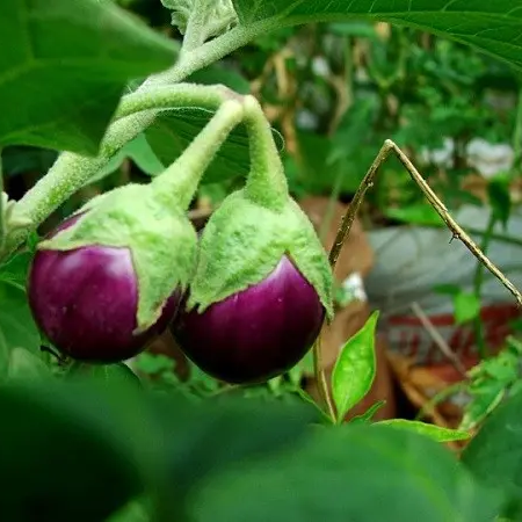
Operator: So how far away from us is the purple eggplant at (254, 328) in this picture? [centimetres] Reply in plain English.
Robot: Looking through the camera, the purple eggplant at (254, 328) is about 52.1 centimeters away.
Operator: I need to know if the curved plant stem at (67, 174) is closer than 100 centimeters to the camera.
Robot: Yep.
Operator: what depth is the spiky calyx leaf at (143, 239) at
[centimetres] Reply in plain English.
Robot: Along the camera's viewing axis, the spiky calyx leaf at (143, 239) is 50.2 centimeters out.
